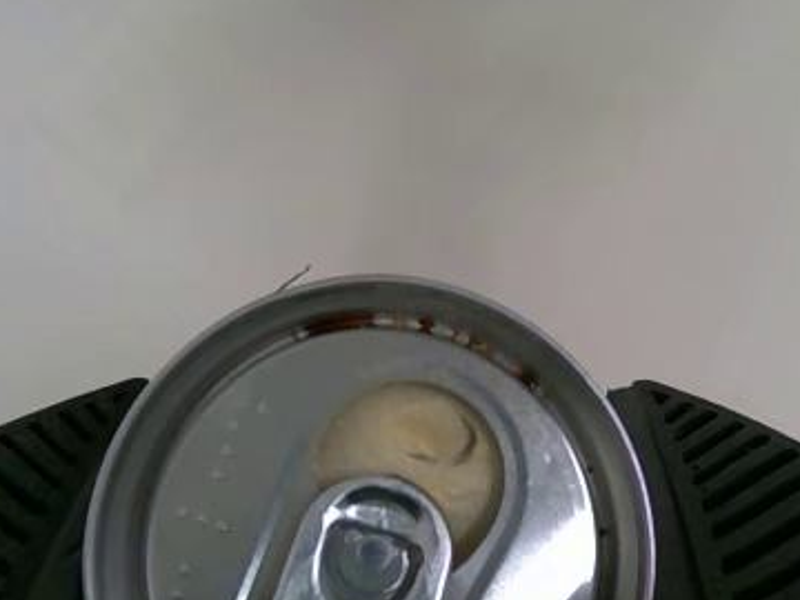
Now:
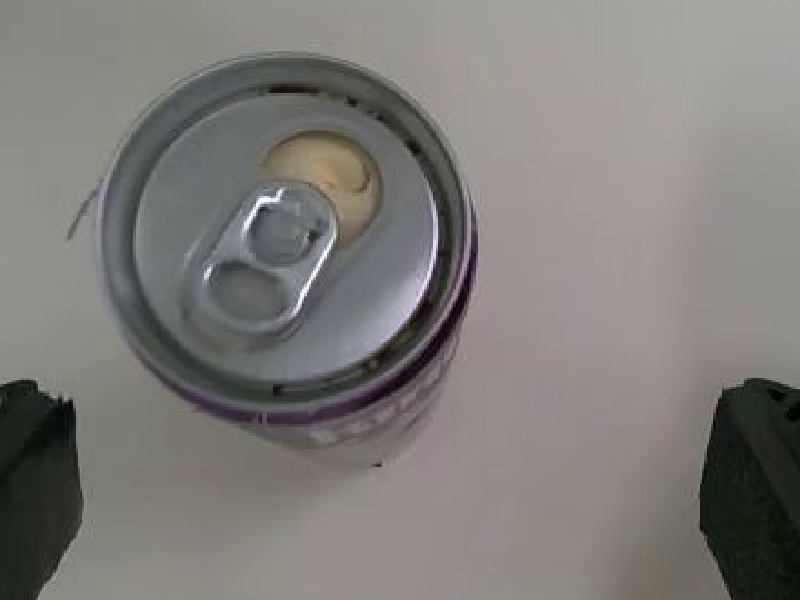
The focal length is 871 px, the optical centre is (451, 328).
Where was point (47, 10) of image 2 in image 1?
[310, 91]
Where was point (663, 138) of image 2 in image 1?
out of view
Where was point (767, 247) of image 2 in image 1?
out of view
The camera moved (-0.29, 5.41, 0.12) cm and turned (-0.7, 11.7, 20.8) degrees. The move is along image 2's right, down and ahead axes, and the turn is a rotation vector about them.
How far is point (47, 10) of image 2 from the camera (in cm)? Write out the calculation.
Match in image 1: (310, 91)
Lens distortion: small
Without the rotation = (310, 91) rotated by (0.7, -11.7, -20.8) degrees = (37, 167)
Shift in y = 167 - 10 = 157 px
Pixels from centre = 167 - 328 = -161 px
Depth = (focal length * move down - pixels from centre * move ahead) / shift = (871 * 5.41 - (-161) * 0.12) / 157 = (4712.11 - (-19.32)) / 157 = 4731.43 / 157 = 30.1 cm
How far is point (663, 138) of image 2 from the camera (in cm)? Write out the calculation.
Match in image 1: out of view, so can't triangulate
Estimated depth ≈ 29.5 cm
